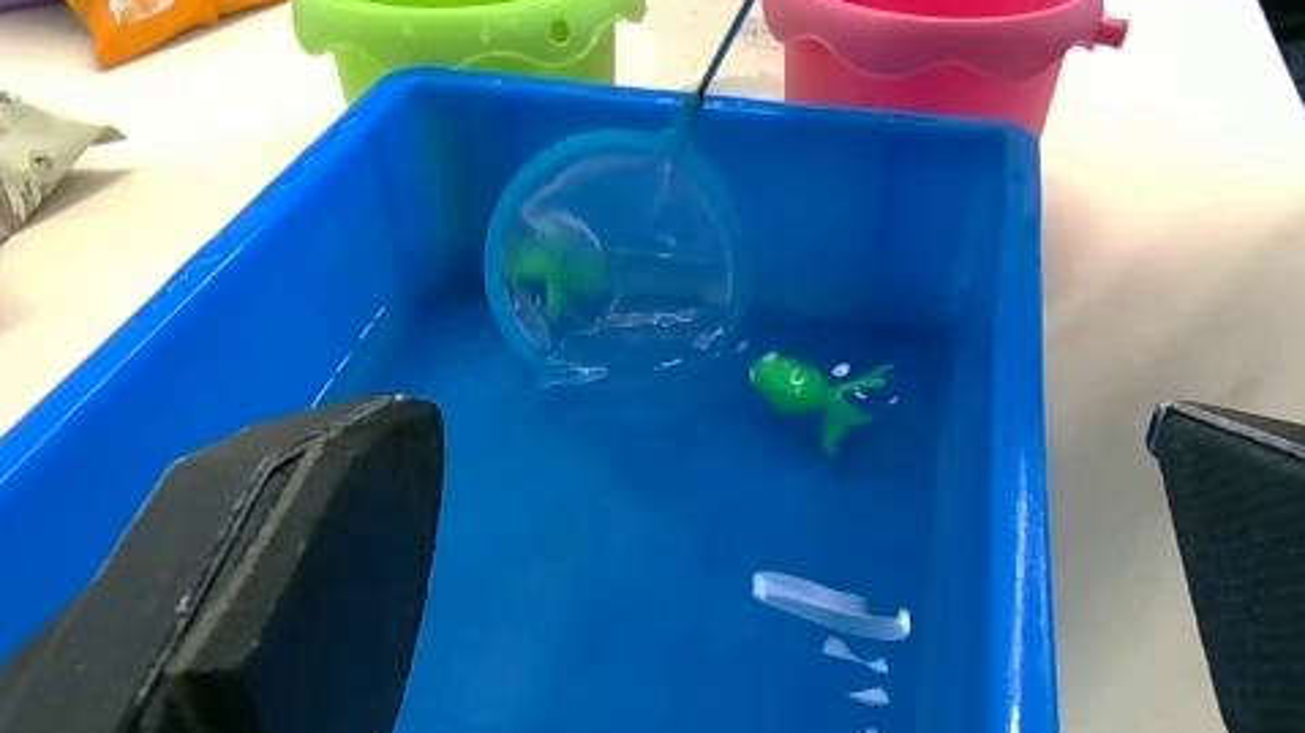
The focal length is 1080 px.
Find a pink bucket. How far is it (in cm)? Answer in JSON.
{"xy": [949, 47], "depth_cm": 31.3}
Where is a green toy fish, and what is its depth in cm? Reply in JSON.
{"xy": [568, 273], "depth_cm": 31.2}
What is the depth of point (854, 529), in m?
0.258
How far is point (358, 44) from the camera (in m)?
0.321
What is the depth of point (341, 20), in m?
0.321
